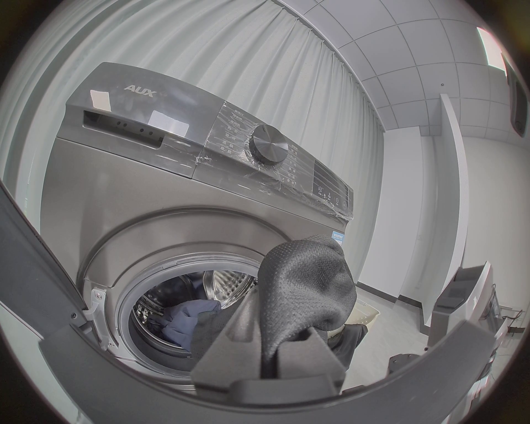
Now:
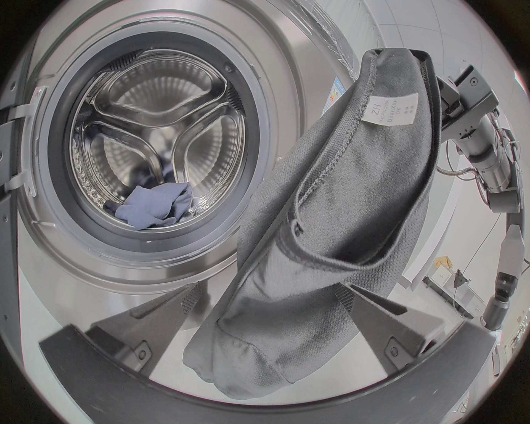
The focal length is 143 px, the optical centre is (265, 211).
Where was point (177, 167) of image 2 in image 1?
[206, 285]
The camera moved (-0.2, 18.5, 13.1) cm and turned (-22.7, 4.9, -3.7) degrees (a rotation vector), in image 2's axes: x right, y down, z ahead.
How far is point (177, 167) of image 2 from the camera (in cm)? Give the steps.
In image 1: (206, 285)
Lens distortion: too large to triangulate
Estimated depth ≈ 37.5 cm
